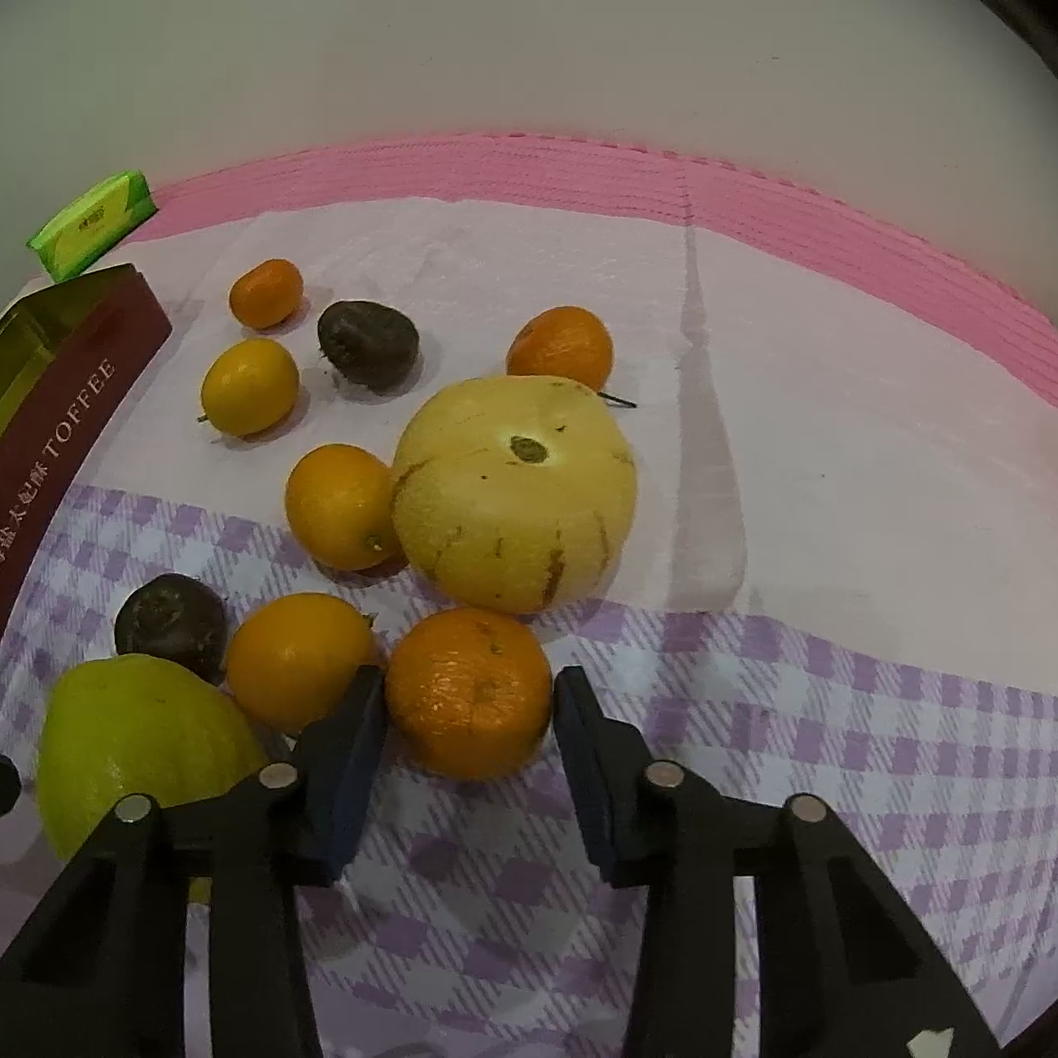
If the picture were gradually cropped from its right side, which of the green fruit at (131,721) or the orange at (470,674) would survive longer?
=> the green fruit
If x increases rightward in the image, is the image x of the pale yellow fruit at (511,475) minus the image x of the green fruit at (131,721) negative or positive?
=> positive
